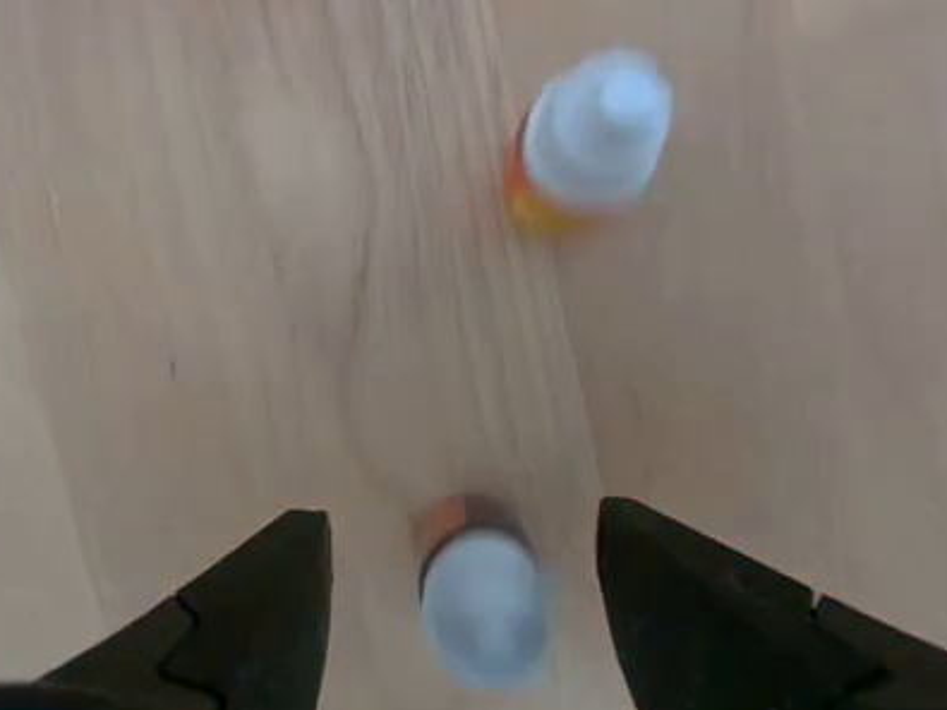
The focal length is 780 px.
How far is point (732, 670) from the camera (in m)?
0.07
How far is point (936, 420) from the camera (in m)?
0.13
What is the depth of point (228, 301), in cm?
13.4
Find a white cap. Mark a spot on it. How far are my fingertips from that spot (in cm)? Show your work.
Where the fingertips would meet: pixel (467, 529), depth ≈ 10.9 cm
White cap: pixel (480, 586), depth ≈ 10.0 cm
Forward = object depth - fingertip depth = 10.0 - 10.9 = -0.9 cm
Right of the fingertips ≈ 0.1 cm
Down from the fingertips ≈ 0.6 cm
Distance = sqrt(forward^2 + right^2 + down^2) = sqrt((-0.9)^2 + 0.1^2 + 0.6^2) = 1.1 cm
